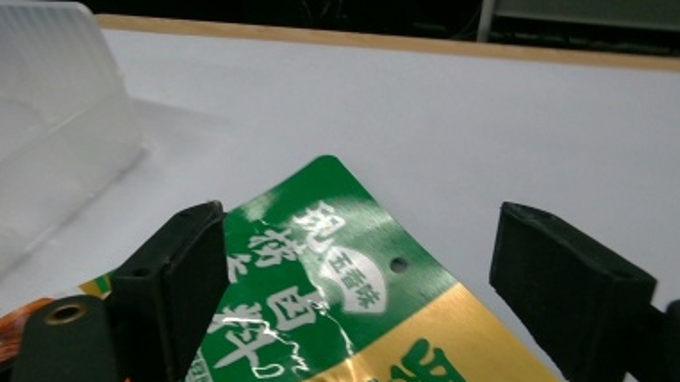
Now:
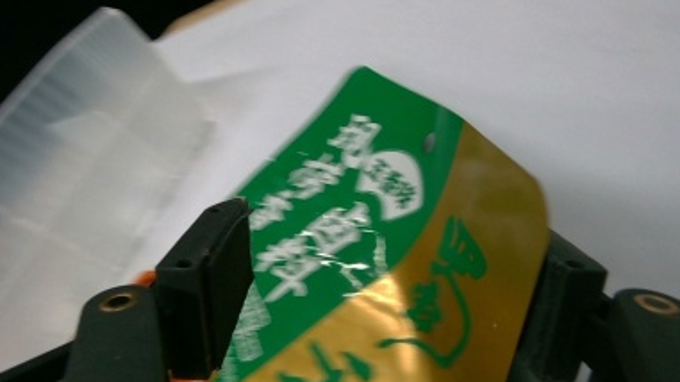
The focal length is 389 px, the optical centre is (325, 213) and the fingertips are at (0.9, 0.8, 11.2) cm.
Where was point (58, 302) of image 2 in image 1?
out of view
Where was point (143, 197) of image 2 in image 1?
[51, 210]
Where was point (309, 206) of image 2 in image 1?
[267, 276]
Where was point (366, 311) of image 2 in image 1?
out of view
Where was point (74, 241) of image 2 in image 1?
out of view
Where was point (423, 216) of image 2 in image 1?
[387, 322]
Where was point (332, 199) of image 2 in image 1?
[293, 276]
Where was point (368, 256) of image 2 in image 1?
[327, 342]
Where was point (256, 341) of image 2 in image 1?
out of view
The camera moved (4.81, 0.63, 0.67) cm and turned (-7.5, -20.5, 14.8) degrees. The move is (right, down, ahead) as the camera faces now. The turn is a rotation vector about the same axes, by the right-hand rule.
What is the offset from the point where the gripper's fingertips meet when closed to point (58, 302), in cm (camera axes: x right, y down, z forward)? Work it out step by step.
Match in image 1: out of view, so can't triangulate
Depth: about 22.1 cm
Right of the camera: about -15.4 cm
Down from the camera: about 5.1 cm
From the fingertips = (right, down, depth) - fingertips = (-15.4, 5.1, 22.1) - (0.9, 0.8, 11.2) = (-16.3, 4.3, 10.9) cm
Would the fingertips close on that exact spot? no
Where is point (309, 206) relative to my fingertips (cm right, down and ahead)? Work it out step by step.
Match in image 1: (267, 276)
Lens distortion: small
Without the rotation = (267, 276) rotated by (7.5, 20.5, -14.8) degrees = (418, 220)
Parallax in x = 418 - 309 = 109 px
Pixels from centre = 418 - 325 = 93 px
Depth = (focal length * move right - pixels from centre * move ahead) / parallax = (389 * 4.81 - 93 * 0.67) / 109 = (1871.09 - 62.31) / 109 = 1808.78 / 109 = 16.6 cm
Right of the camera = (x - centre x) * depth / focal length = (309 - 325) * 16.6 / 389 = -0.7 cm
Down from the camera = (y - centre y) * depth / focal length = (206 - 213) * 16.6 / 389 = -0.3 cm
From the fingertips = (right, down, depth) - fingertips = (-0.7, -0.3, 16.6) - (0.9, 0.8, 11.2) = (-1.6, -1.1, 5.4) cm
Would the fingertips close on that exact spot? no
